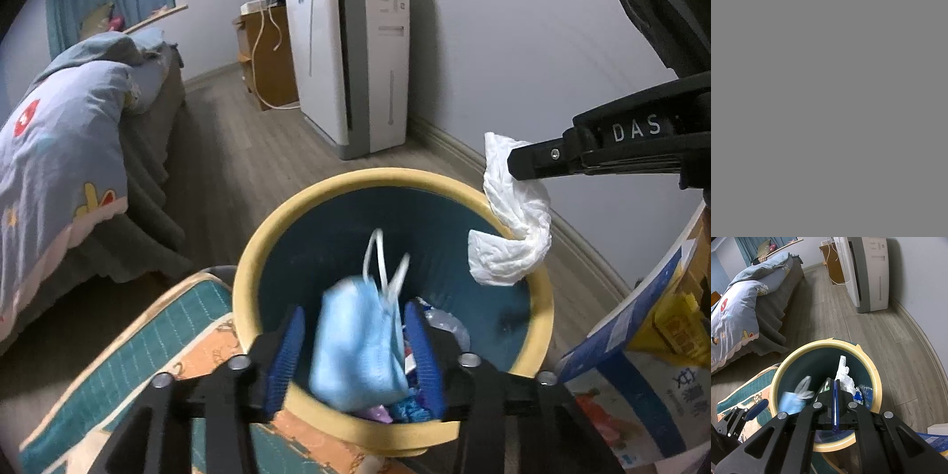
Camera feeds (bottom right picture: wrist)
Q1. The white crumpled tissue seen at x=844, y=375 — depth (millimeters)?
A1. 135 mm

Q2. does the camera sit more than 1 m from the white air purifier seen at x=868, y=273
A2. no

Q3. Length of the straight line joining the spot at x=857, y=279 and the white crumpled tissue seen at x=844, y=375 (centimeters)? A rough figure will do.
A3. 60 cm

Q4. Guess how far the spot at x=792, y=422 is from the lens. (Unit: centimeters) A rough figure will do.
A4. 7 cm

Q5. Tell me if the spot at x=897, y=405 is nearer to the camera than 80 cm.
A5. yes

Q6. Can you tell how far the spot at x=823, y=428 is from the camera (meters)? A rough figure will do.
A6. 0.07 m

